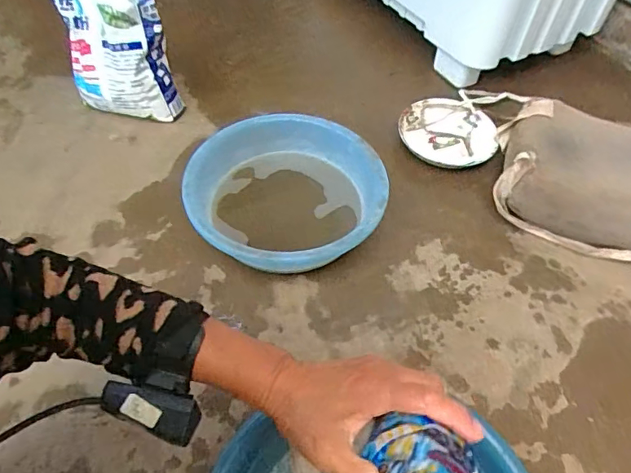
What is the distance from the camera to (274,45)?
124.6 centimetres

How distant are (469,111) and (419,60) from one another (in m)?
0.262

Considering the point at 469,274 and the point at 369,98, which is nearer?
the point at 469,274

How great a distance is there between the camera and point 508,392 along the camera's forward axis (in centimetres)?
67.5

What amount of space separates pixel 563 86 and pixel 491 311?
770 millimetres

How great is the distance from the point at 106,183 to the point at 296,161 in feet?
1.160

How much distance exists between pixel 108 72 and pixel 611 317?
966mm

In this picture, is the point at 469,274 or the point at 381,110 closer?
the point at 469,274

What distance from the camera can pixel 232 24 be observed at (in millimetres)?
1290

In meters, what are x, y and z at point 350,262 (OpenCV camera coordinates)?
(0.058, 0.042, 0.800)

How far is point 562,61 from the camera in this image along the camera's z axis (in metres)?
1.265

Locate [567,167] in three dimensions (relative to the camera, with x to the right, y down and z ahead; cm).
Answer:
(40.9, -11.2, 80.0)

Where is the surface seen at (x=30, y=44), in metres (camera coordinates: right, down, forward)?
(-0.720, -0.485, 1.242)

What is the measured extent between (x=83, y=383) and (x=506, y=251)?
68.2 cm

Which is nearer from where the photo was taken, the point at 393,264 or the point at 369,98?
the point at 393,264

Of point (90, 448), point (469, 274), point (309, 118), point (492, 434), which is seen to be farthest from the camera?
point (309, 118)

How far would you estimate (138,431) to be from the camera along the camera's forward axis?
62.7 centimetres

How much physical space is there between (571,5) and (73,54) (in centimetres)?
100.4

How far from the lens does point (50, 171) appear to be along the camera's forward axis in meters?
0.949

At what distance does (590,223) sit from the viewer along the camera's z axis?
80.7 cm

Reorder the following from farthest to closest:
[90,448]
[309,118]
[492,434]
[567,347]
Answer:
[309,118], [567,347], [90,448], [492,434]

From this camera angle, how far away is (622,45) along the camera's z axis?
121.8 centimetres

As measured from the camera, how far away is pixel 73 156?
3.113ft
